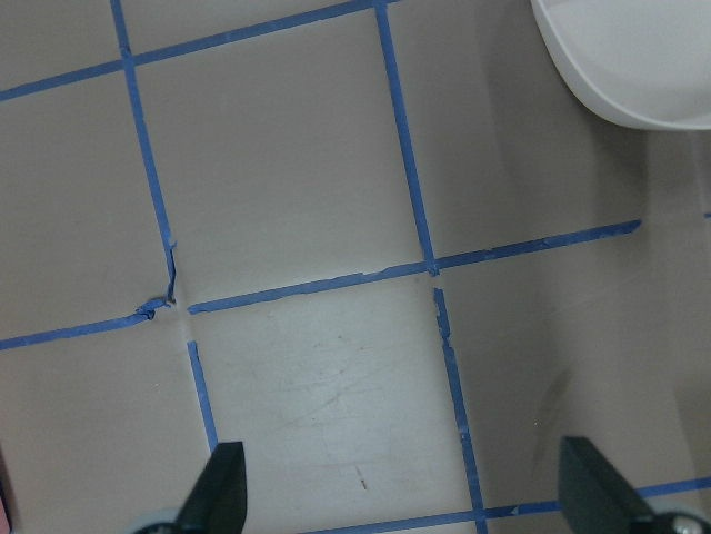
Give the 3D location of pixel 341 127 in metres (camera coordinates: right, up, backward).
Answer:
(-0.015, 0.128, -0.466)

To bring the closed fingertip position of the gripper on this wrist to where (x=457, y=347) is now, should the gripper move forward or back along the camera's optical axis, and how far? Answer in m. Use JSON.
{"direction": "forward", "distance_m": 0.311}

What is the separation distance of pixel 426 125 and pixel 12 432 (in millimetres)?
509

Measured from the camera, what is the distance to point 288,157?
0.473 metres

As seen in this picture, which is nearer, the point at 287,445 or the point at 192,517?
the point at 192,517

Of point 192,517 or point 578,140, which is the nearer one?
point 192,517

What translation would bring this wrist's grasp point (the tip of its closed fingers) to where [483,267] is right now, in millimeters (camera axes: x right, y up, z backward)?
(100, 59, -303)

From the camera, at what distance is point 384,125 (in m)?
0.462

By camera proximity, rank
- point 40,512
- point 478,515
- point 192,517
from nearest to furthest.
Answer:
point 192,517
point 478,515
point 40,512

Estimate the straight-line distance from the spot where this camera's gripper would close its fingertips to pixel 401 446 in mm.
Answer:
342

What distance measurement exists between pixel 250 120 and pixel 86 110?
0.160 m

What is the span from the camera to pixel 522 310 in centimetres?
46.3

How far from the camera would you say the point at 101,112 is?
19.15 inches

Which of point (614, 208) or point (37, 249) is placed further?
point (37, 249)

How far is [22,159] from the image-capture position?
49.7cm

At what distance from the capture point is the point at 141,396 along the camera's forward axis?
505mm

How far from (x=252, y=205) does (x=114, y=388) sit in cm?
22.8

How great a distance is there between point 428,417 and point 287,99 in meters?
0.320

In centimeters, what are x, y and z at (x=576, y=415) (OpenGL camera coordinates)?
(19.6, -13.2, -46.5)

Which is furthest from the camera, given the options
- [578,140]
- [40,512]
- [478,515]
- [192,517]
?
[40,512]

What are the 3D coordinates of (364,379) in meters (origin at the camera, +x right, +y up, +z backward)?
(0.006, -0.104, -0.482)

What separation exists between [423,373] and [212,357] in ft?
0.661

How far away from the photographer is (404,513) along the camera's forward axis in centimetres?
48.8

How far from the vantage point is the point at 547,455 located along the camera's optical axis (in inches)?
18.52

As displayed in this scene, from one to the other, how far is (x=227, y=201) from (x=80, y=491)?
330 mm

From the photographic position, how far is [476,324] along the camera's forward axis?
1.536 feet

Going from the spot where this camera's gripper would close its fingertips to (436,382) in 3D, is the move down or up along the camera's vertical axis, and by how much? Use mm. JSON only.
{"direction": "down", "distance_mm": 47}
